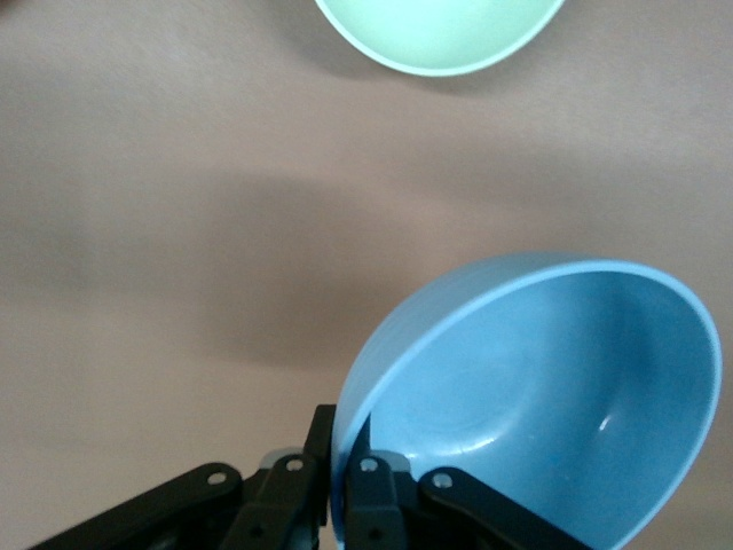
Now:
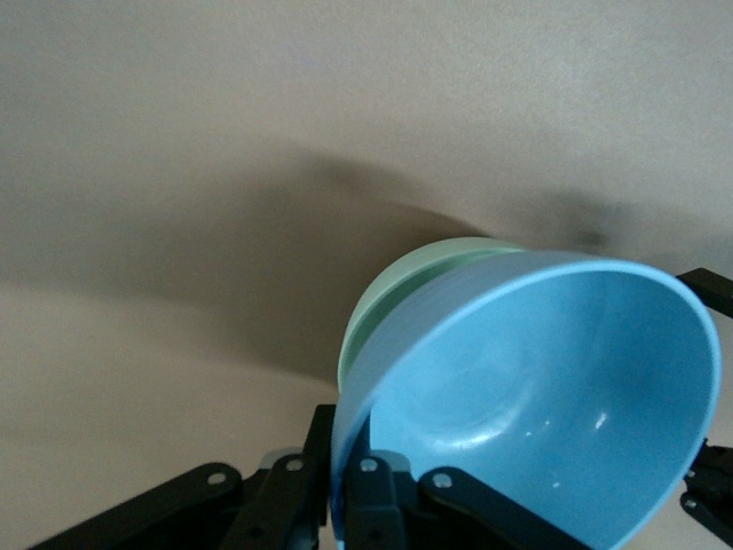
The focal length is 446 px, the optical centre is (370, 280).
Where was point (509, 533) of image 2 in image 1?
on the gripper
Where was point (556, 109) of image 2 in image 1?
out of view
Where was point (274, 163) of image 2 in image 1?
hidden
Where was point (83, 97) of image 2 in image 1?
hidden
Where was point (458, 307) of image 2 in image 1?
moved
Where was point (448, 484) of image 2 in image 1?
on the gripper
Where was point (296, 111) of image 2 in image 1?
hidden
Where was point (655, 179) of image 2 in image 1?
out of view
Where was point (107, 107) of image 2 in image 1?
hidden
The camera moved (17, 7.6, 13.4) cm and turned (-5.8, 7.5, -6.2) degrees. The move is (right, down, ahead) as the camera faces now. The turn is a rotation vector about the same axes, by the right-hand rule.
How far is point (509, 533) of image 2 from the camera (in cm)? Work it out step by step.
Same point in image 1: it moves with the camera, so can't triangulate
Depth by eye ≈ 9.2 cm
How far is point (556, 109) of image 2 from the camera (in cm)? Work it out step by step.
Same point in image 1: out of view, so can't triangulate
Depth by eye ≈ 22.3 cm
